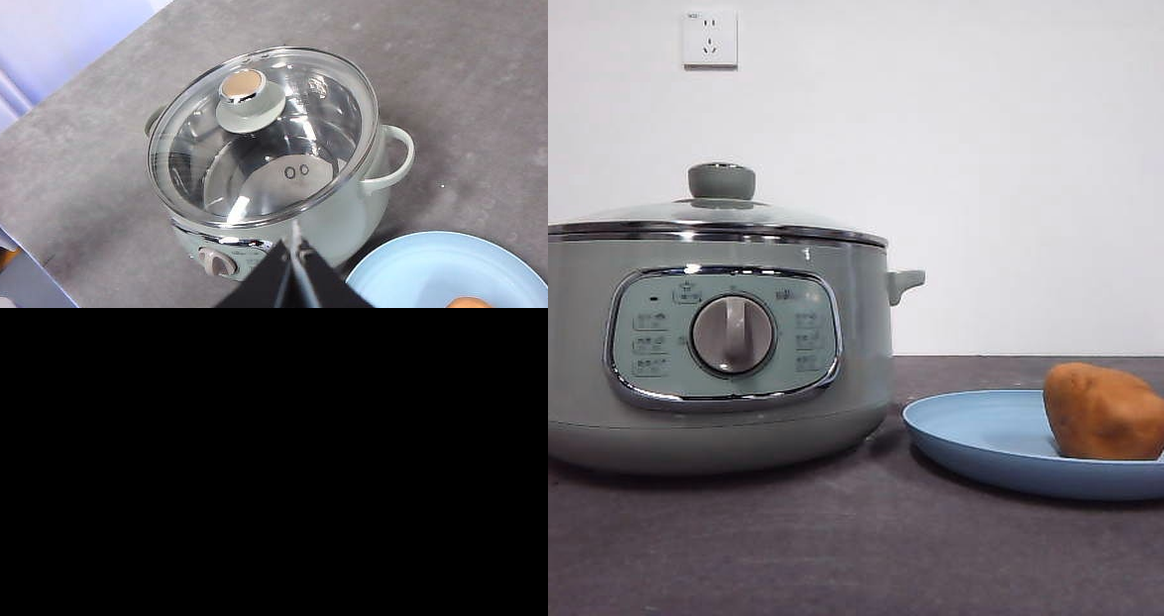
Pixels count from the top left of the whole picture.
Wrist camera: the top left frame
To fit around the steamer at x=266, y=150, the fingers should spread twenty-three centimetres.
The depth at the steamer at x=266, y=150 is fifty-six centimetres.
